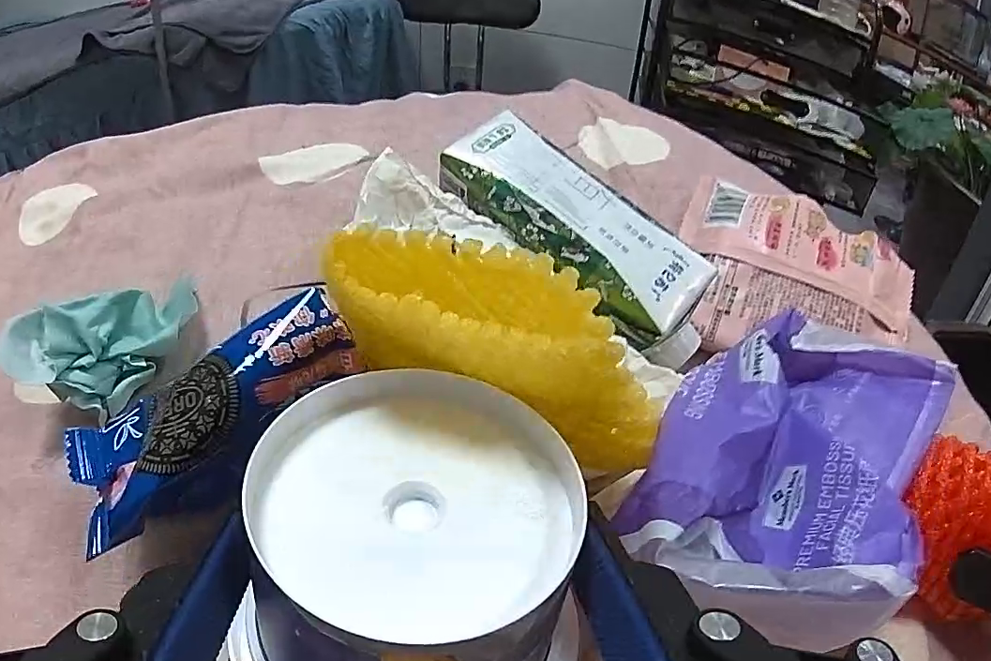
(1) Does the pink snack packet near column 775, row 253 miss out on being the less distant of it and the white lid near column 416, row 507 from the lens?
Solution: Yes
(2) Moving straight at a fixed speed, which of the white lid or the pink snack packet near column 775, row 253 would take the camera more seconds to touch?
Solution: The pink snack packet
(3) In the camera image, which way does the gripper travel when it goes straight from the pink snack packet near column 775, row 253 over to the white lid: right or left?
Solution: Left
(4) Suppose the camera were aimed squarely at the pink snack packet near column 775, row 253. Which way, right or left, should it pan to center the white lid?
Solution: Left
